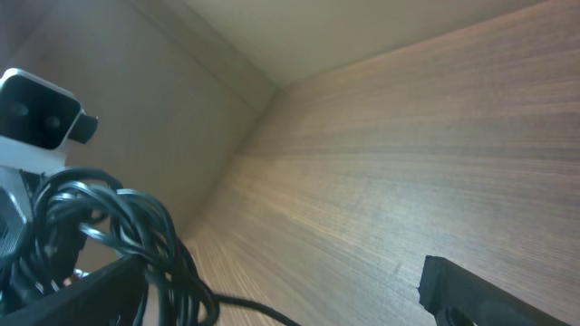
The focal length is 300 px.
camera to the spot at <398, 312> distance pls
0.280m
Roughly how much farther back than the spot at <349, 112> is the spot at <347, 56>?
0.111m
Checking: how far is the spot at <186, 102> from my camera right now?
0.883m
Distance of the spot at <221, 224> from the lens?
0.719m
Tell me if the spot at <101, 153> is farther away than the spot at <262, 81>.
No
